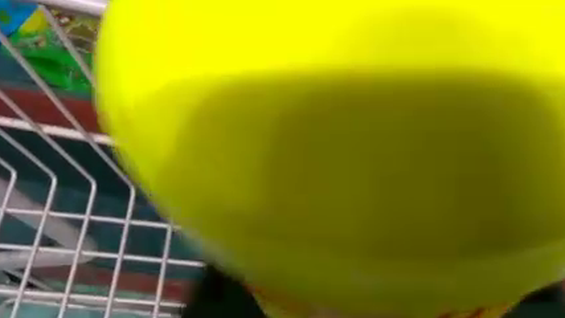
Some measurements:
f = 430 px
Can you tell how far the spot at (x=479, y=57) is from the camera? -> Roughly 4.9 cm.
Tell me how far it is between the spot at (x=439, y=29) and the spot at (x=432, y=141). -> Roughly 1.3 cm.
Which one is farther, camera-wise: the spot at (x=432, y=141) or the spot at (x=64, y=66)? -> The spot at (x=64, y=66).
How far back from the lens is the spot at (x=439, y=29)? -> Roughly 5.0 cm.
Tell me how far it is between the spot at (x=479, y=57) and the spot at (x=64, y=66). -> Roughly 43.7 cm.
